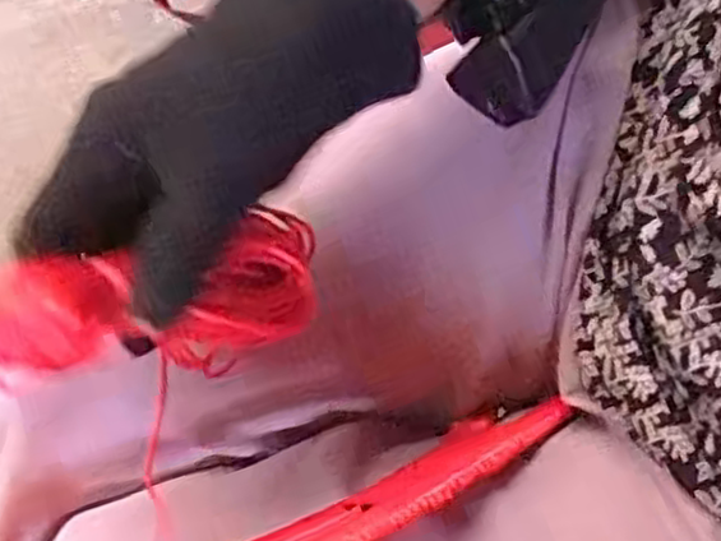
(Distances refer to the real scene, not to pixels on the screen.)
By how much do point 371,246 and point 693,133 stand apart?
14.1cm

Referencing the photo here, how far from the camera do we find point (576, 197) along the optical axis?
0.376 m

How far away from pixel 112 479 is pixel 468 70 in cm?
24.3

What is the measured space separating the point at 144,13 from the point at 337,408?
702 millimetres

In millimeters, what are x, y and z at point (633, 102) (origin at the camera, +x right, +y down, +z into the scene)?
(110, -68, 362)

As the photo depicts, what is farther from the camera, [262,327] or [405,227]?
[405,227]

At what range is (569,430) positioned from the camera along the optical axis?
37.7cm

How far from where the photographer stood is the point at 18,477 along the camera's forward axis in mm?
398

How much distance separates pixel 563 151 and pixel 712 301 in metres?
0.105

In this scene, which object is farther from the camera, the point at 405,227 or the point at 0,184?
the point at 0,184

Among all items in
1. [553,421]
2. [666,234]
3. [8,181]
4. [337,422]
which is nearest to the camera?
[666,234]

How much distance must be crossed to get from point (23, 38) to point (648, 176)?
82.0 cm

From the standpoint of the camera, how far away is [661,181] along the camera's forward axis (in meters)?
0.317

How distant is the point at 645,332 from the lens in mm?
334

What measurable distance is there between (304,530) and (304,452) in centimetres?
6.7

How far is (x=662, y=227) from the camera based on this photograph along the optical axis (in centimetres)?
31.5

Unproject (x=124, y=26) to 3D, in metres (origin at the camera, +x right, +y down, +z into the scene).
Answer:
(-0.258, -0.267, 0.977)

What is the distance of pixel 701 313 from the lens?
0.295 metres

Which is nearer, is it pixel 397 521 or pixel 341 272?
pixel 397 521

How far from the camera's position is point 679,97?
0.315 metres

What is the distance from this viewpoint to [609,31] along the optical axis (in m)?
0.372

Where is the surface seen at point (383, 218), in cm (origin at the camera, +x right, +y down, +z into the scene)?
(1.0, -2.2, 38.7)

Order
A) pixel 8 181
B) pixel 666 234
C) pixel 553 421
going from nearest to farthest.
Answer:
1. pixel 666 234
2. pixel 553 421
3. pixel 8 181
